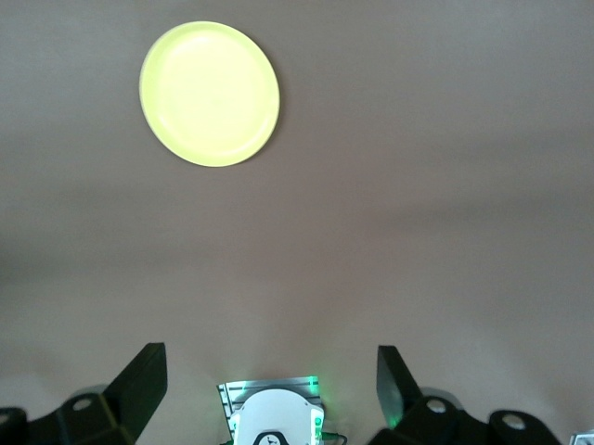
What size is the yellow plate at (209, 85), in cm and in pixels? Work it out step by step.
Real span ≈ 18.8 cm
Edge pixels: (157, 41), (262, 146)
Apparent span = √((262 − 157)² + (146 − 41)²) = 148 px
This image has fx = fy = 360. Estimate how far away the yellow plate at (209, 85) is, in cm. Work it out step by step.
Distance = focal length × real span ÷ apparent span = 360 × 18.8 ÷ 148 = 45.7 cm
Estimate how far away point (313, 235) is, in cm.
57.6
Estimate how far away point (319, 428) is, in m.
0.727
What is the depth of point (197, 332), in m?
0.651
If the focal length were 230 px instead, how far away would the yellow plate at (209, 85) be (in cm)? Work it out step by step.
Distance = focal length × real span ÷ apparent span = 230 × 18.8 ÷ 148 = 29.2 cm
